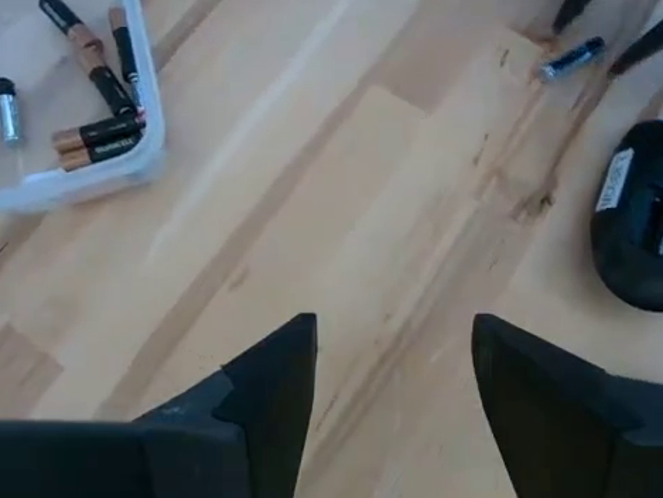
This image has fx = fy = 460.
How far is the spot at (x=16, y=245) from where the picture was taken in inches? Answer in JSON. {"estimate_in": 10.1}
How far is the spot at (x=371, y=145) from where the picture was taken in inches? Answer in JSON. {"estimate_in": 10.7}
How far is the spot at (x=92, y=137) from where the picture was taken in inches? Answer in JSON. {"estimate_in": 10.3}
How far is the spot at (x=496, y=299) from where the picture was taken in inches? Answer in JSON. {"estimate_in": 9.8}
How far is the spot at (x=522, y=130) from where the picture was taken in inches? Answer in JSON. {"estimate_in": 10.8}
